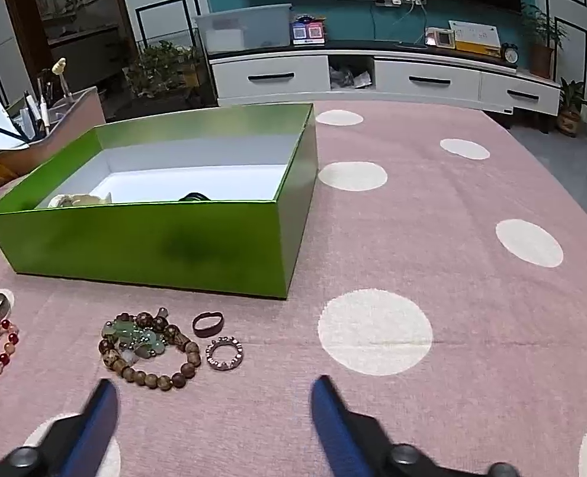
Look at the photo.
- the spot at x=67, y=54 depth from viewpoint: 98.9 inches
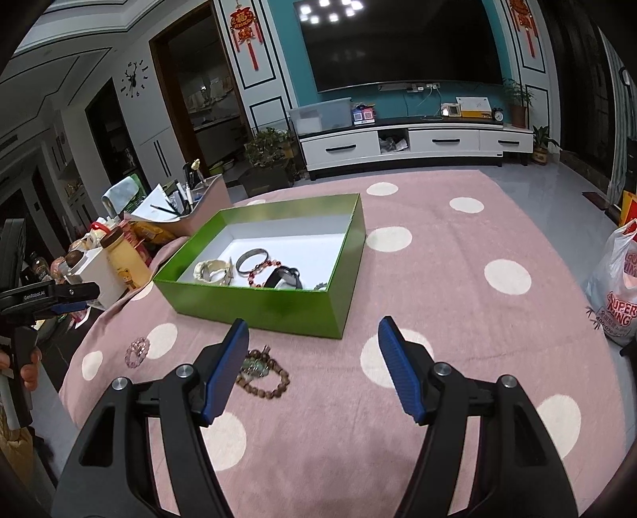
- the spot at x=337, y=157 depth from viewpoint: 70.8 inches
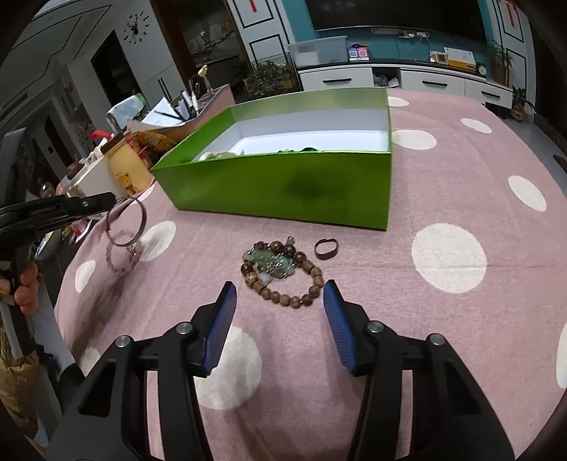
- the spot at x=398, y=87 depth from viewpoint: 51.5 inches
